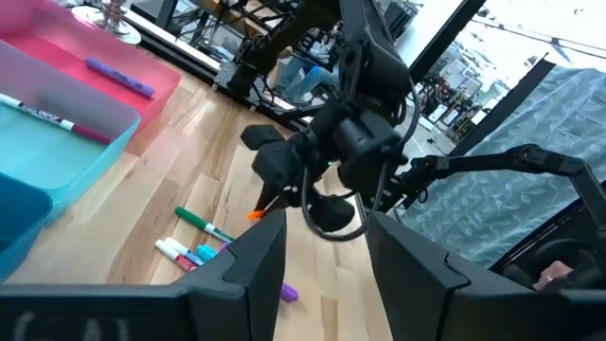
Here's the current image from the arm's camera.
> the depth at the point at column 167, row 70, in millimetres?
It's 565 mm away.
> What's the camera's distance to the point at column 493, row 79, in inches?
171.3 in.
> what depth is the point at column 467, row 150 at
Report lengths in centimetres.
Roughly 252.5 cm.
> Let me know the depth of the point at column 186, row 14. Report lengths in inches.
It's 83.6 in away.
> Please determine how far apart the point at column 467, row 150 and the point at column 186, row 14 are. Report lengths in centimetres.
Somewhere around 239.0 cm.
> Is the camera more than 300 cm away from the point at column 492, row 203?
No
